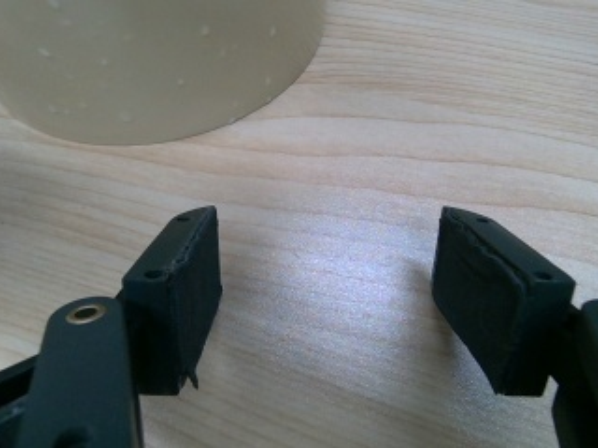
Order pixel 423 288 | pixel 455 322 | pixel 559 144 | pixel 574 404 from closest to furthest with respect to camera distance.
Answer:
1. pixel 574 404
2. pixel 455 322
3. pixel 423 288
4. pixel 559 144

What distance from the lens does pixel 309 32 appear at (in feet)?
0.457

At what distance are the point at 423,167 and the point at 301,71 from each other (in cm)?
5.6

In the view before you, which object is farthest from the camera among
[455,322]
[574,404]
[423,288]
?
[423,288]

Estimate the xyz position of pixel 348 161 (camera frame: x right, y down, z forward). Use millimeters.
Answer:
(16, -20, 128)

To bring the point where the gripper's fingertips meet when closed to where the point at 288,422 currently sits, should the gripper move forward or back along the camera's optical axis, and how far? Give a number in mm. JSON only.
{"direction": "back", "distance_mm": 21}

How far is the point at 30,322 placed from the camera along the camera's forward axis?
0.337 ft

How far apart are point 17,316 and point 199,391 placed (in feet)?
0.171

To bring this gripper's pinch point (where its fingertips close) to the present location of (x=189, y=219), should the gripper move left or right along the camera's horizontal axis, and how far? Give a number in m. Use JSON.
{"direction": "left", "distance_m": 0.031}

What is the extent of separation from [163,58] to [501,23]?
13.7cm

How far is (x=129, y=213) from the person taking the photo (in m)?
0.119

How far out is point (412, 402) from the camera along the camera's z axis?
0.309ft

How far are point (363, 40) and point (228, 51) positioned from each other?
0.222ft

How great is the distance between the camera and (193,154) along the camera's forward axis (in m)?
0.130

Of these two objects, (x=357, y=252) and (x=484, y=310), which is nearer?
(x=484, y=310)

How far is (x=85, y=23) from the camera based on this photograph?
9.0 cm

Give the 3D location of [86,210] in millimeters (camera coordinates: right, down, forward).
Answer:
(-63, -4, 119)

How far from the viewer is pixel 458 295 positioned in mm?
82

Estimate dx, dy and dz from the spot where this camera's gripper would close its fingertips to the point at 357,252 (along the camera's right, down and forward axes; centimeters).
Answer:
(0.9, 0.2, 0.1)

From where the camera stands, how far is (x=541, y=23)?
16.4 centimetres

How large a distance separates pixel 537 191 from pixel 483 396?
0.213 feet

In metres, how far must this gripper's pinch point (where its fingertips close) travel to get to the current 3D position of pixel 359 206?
0.018

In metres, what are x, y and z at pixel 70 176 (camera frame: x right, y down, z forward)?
(-0.071, -0.015, 0.125)

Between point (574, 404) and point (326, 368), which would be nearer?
point (574, 404)

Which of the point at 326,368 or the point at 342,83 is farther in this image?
the point at 342,83

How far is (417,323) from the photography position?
103mm

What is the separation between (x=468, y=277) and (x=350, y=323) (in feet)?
0.115
